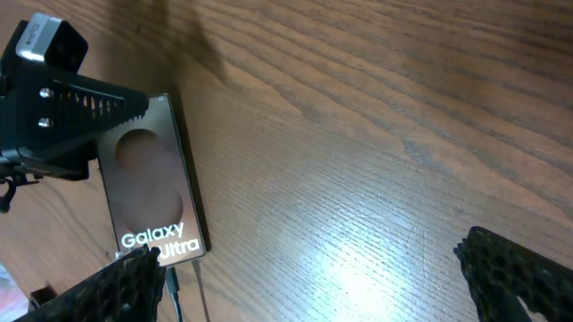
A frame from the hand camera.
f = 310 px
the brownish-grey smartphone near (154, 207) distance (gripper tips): 9.3 in.
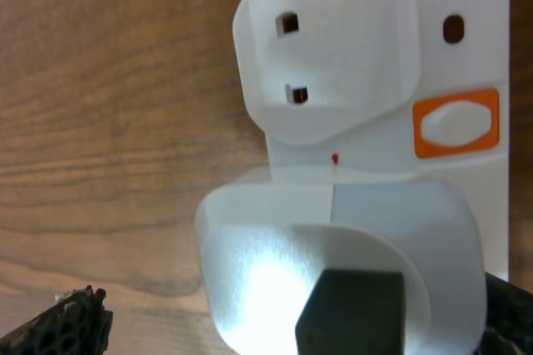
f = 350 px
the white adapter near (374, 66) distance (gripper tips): 2.8 in.
